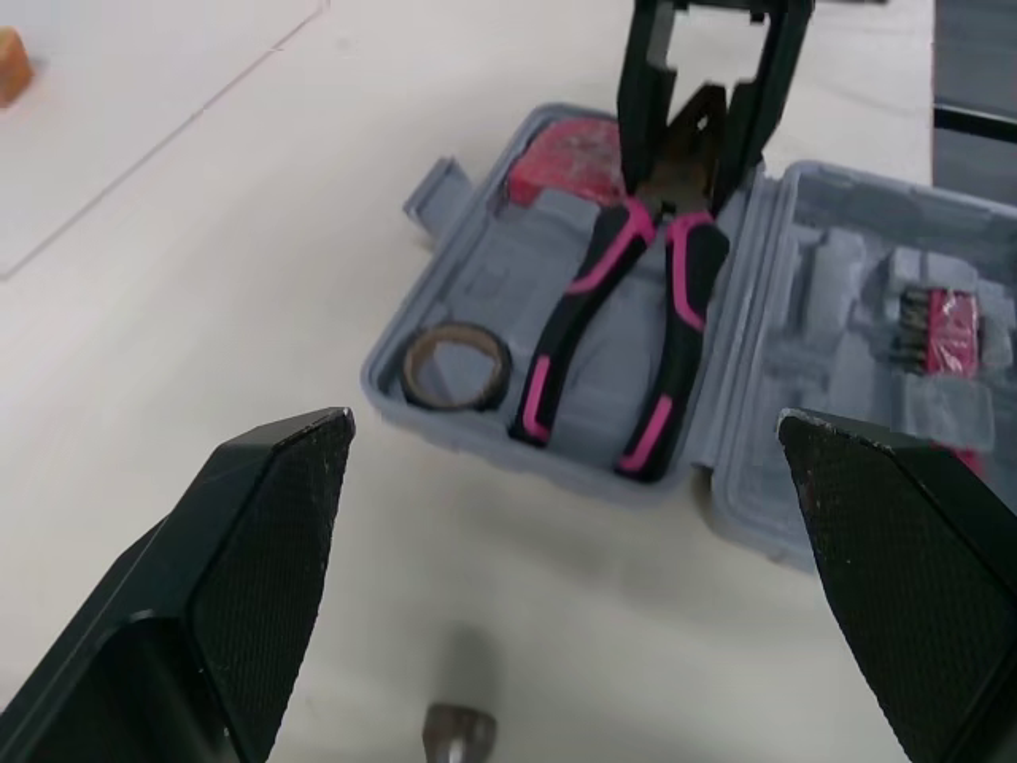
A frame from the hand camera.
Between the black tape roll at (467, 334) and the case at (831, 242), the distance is 16.5cm.
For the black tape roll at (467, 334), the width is 4.1cm.
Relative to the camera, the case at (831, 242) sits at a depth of 27.2cm.
